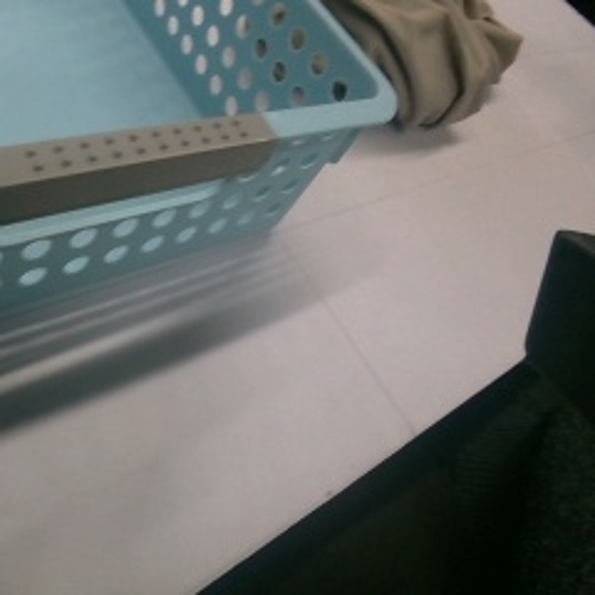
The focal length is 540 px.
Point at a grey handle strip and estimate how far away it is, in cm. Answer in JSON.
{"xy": [65, 174], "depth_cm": 11.9}
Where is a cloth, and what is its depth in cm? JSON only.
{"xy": [437, 43], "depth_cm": 29.1}
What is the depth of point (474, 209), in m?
0.32
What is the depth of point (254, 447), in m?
0.19
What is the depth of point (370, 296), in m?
0.25
